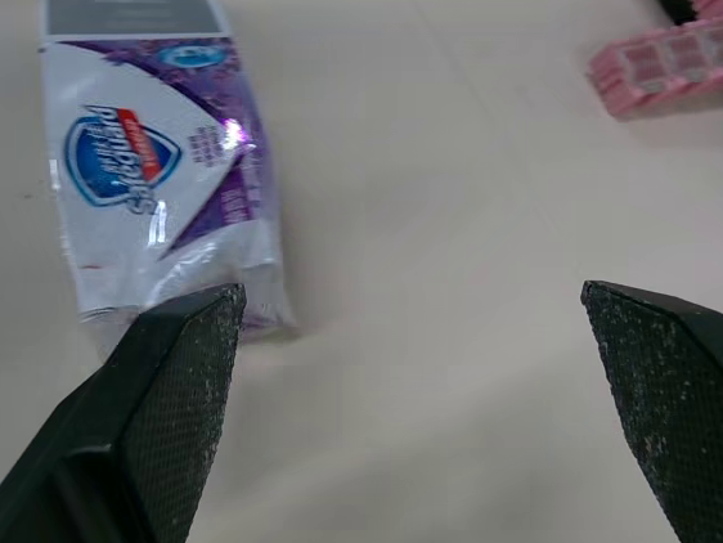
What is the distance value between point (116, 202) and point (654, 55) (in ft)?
0.862

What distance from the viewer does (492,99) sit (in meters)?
0.237

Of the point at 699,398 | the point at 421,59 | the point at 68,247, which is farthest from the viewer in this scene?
the point at 421,59

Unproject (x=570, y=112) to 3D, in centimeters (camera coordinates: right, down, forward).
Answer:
(10.5, -8.0, 25.0)

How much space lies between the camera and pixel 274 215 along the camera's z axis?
0.139 meters

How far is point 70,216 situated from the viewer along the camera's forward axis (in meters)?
0.124

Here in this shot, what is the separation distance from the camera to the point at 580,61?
26.4cm

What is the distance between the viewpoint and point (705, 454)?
6.7cm

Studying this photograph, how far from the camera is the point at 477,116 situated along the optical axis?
0.230 metres

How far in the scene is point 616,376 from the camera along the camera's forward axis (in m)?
0.091

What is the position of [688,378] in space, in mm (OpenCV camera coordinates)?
(46, 15, 70)

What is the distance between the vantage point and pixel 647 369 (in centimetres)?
8.0

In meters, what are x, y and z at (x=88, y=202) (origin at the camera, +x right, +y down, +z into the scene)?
(-0.069, -0.017, 0.126)

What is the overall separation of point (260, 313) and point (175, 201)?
3.7cm

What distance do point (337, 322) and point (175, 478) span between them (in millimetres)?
92

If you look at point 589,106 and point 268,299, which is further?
point 589,106

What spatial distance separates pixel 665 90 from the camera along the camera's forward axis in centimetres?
25.6

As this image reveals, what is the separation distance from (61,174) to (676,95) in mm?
301

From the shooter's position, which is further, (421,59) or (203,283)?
(421,59)

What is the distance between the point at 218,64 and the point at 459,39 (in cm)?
13.8

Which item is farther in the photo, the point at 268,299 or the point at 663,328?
the point at 268,299

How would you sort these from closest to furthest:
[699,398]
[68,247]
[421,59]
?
[699,398] < [68,247] < [421,59]
